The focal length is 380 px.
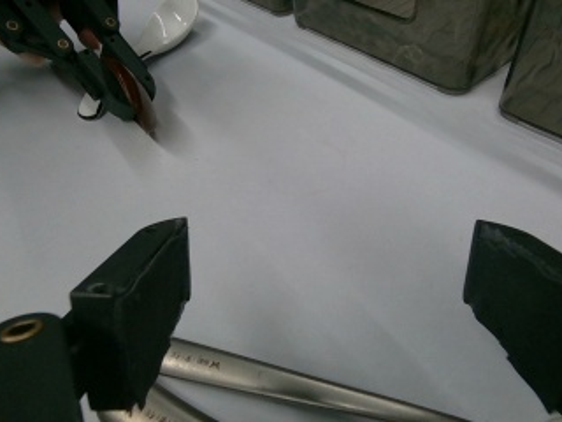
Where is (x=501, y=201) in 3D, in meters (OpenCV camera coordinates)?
(0.093, -0.004, 0.158)

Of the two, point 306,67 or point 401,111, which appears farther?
point 306,67

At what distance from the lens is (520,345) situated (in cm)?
7.4

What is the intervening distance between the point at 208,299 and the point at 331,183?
0.076 metres

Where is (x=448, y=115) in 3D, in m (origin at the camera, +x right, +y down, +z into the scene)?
(0.088, -0.050, 0.197)

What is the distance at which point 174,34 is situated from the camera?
284 millimetres

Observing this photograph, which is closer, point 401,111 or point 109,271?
point 109,271

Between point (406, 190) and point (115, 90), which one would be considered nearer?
point (406, 190)

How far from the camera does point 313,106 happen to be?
0.721 ft

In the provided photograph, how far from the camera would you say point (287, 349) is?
132 millimetres

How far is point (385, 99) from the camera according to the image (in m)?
0.213

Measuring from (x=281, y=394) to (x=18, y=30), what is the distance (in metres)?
0.214

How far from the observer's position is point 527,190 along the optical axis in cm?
15.9

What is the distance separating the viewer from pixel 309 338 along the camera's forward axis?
13.3 cm

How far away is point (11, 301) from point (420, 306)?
0.548ft

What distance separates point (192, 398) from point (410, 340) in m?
0.075

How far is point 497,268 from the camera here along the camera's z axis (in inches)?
3.14

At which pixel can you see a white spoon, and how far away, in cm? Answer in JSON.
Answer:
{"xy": [167, 21], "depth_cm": 29.3}
